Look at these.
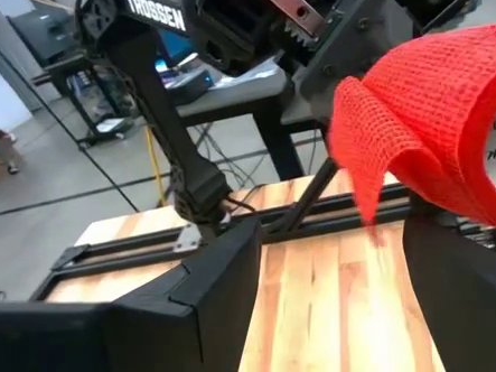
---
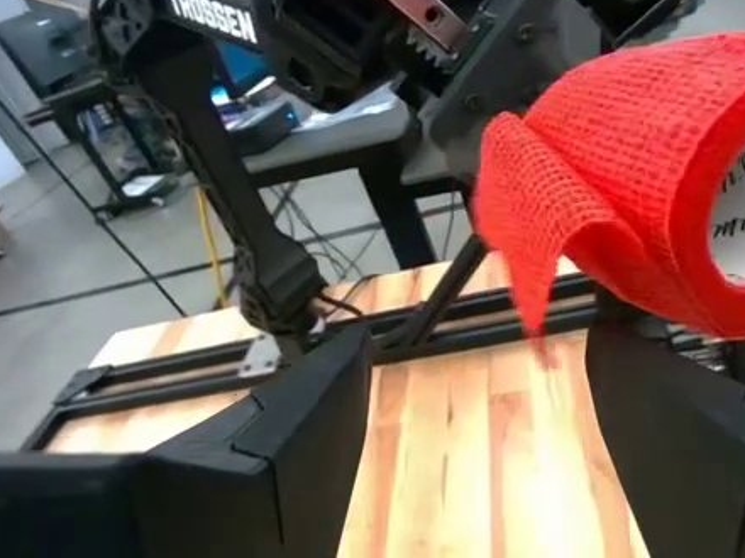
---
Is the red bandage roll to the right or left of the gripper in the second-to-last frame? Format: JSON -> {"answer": "right"}
